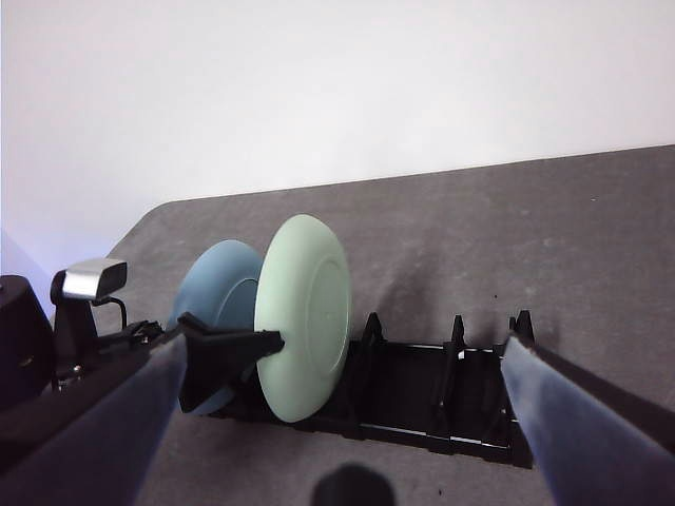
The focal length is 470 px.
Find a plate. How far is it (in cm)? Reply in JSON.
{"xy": [303, 300], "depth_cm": 41.3}
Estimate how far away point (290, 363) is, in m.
0.40
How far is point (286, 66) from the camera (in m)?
0.80
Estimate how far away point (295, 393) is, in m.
0.42
